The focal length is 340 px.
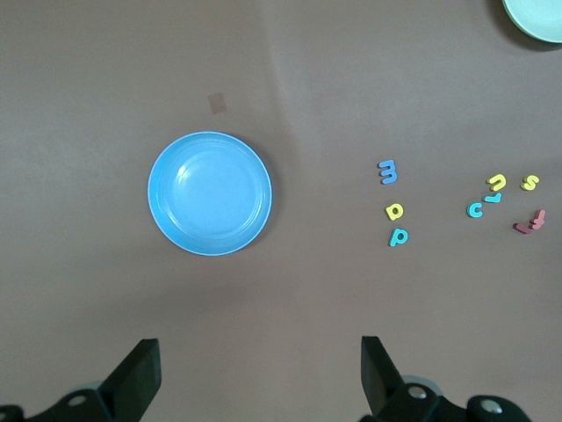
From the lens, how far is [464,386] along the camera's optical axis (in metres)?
0.618

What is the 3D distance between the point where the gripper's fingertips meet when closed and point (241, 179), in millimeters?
414

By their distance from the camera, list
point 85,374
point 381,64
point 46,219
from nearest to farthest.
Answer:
point 381,64 < point 46,219 < point 85,374

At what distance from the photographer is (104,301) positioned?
599 millimetres

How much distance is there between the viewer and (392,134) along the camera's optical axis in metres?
0.549

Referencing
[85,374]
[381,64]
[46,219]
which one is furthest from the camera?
[85,374]

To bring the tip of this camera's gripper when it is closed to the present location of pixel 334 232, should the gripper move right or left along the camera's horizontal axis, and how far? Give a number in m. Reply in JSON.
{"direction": "right", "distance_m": 0.095}

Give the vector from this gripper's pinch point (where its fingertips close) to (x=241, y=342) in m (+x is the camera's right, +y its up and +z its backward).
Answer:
(-0.066, -0.166, -0.445)

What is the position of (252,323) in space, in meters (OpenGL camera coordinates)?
(-0.056, -0.191, -0.603)

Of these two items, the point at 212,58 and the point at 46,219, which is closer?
the point at 212,58

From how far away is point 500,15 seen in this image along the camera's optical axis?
518 millimetres

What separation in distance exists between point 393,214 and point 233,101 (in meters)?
0.322

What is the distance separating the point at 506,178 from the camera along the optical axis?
55.7cm

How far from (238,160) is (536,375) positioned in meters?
0.657

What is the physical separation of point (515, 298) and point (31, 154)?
2.829 feet

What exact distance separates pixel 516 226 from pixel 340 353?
1.222 ft

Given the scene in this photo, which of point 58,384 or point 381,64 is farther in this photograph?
point 58,384

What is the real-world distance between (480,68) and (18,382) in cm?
97.1

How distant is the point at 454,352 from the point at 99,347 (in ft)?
2.108

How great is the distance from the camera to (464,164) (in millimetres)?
555

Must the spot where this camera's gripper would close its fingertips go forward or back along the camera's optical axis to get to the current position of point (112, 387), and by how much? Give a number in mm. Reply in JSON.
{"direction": "back", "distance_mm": 50}

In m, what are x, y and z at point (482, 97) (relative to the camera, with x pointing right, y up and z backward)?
(0.317, 0.188, -0.538)

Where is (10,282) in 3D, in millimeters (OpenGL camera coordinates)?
(-483, -119, -595)

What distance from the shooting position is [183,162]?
0.551 m

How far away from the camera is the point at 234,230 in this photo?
569 mm

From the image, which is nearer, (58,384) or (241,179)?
(241,179)

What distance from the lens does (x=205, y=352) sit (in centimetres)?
61.3
